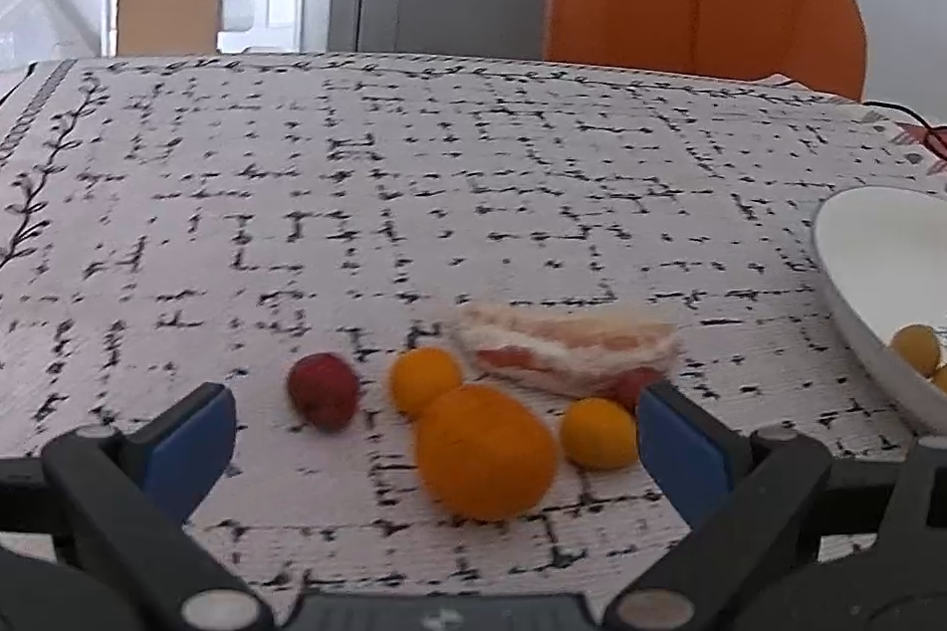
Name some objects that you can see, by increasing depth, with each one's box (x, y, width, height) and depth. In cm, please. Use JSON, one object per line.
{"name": "orange fruit", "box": [415, 384, 143, 138], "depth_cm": 19.5}
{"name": "small yellow-orange fruit", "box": [559, 398, 79, 73], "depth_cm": 22.2}
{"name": "dark red fruit", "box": [287, 353, 72, 80], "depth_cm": 22.3}
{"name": "orange fruit", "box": [389, 346, 74, 72], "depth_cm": 23.3}
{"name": "dark red fruit", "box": [603, 367, 62, 48], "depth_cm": 24.0}
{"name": "raw bacon piece", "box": [451, 302, 226, 94], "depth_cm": 25.1}
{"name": "small yellow-orange fruit", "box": [890, 323, 51, 54], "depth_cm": 25.7}

